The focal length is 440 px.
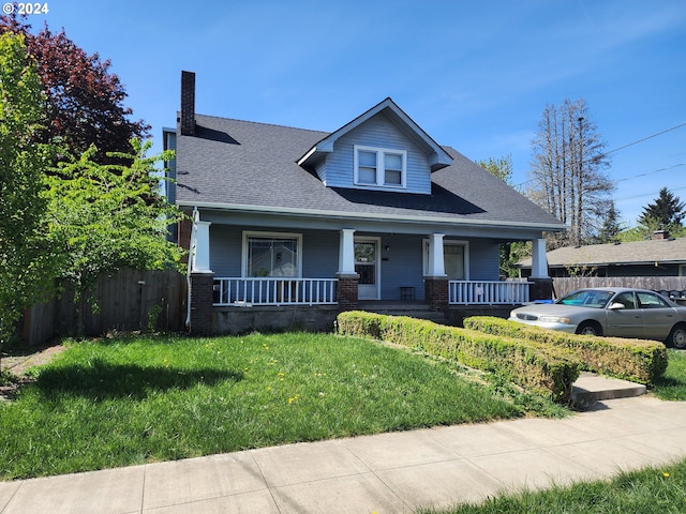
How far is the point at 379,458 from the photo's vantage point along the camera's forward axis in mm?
4152

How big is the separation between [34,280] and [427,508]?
18.1ft

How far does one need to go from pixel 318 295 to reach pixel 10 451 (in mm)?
9035

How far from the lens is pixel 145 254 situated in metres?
9.70

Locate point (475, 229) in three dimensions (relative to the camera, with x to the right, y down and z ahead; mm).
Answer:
(4210, -869, 14047)

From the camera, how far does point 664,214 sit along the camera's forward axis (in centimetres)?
5209

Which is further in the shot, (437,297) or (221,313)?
(437,297)

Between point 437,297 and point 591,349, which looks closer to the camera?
point 591,349

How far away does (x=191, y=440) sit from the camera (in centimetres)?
427

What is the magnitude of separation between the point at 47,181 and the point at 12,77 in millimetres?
2830

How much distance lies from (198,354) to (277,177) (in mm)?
7195

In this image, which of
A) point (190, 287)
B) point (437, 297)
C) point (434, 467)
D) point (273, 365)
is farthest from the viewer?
point (437, 297)

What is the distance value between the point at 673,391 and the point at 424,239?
9.83 metres

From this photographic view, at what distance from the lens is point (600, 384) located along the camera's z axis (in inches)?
271

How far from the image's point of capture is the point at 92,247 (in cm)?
920

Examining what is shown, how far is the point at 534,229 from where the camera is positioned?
47.8 feet

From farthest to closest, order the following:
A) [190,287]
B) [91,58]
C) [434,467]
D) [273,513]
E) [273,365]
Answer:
[91,58] → [190,287] → [273,365] → [434,467] → [273,513]

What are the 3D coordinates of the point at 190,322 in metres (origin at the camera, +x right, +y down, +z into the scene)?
(-3.73, 1.61, 10.80)

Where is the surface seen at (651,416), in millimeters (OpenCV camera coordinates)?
(4031, 2082, 5777)

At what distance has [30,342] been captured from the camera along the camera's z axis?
9.19 metres

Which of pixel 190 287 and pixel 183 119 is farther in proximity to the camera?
pixel 183 119

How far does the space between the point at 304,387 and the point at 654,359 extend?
18.5ft

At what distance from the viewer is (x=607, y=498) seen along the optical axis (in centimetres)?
341
